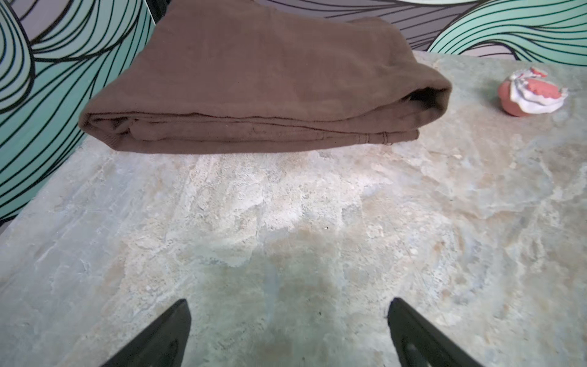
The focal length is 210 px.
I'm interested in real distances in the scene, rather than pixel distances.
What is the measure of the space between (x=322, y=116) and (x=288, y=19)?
0.581 feet

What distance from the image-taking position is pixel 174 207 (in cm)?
17.7

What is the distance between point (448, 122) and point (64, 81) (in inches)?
17.73

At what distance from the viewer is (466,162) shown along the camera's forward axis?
21.1 cm

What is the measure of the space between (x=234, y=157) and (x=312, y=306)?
144 millimetres

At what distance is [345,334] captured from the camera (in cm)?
13.3

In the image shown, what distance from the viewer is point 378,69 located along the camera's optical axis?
22.7cm

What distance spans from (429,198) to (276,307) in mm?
159

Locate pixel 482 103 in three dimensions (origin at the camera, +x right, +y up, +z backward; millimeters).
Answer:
(247, 101, -263)

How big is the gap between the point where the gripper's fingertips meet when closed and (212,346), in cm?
7.1

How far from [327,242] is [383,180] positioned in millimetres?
83

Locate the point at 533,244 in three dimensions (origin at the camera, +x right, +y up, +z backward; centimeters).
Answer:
(19.9, -4.3, -16.8)

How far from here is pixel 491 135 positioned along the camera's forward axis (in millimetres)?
233

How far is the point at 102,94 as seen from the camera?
0.19m

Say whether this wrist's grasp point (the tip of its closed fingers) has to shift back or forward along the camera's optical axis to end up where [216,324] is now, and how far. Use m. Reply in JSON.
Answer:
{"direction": "forward", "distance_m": 0.040}

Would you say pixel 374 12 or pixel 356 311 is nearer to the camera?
pixel 356 311

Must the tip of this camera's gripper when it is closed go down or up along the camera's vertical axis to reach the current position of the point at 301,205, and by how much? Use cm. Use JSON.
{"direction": "up", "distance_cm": 3.6}

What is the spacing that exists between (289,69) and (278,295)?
0.718ft

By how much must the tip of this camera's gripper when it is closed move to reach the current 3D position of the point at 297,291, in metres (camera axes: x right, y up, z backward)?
(0.006, -0.017, -0.051)

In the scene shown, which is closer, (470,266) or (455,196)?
(470,266)

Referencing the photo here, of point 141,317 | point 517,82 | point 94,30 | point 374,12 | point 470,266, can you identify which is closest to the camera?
point 141,317

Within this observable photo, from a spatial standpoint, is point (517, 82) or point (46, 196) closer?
point (46, 196)

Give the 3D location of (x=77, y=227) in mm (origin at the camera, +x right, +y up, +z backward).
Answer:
(-171, -29, -165)

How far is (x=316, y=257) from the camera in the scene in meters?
0.16

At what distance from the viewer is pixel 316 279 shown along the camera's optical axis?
150 mm

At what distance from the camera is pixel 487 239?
168 millimetres

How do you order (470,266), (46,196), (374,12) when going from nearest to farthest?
(470,266) → (46,196) → (374,12)
